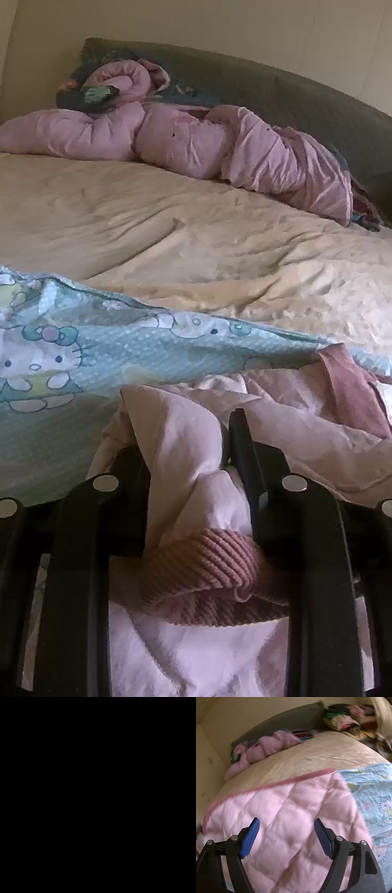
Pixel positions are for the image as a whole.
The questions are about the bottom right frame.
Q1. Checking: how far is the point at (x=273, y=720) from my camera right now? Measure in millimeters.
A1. About 1292 millimeters

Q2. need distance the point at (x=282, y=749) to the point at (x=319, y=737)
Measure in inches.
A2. About 19.9 inches

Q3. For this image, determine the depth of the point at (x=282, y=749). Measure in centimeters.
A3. About 107.8 centimeters

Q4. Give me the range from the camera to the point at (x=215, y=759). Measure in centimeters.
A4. About 175.9 centimeters

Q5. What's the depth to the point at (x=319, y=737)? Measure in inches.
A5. About 38.8 inches

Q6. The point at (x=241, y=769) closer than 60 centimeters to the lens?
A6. No

